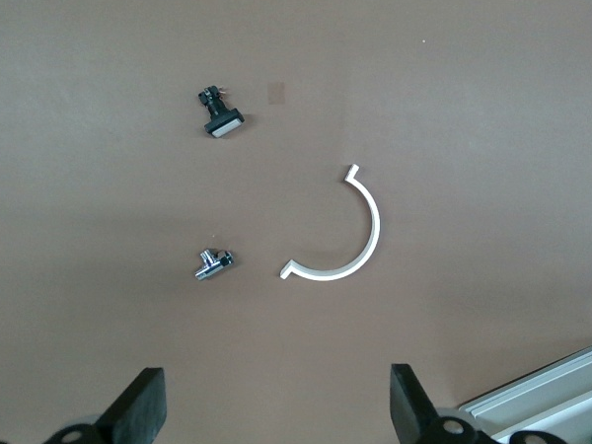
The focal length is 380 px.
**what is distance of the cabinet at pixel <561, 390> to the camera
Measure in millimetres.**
It's about 559 millimetres away.

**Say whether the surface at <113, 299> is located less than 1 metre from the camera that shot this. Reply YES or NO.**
YES.

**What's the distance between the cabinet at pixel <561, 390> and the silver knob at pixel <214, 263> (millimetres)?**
Around 554 millimetres, point to point.

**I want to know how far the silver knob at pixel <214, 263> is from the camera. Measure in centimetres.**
The depth is 55.6 centimetres.

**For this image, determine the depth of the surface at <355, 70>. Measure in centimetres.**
Roughly 53.0 centimetres from the viewpoint.

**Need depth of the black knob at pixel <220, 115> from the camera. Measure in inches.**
Estimated at 20.4 inches.

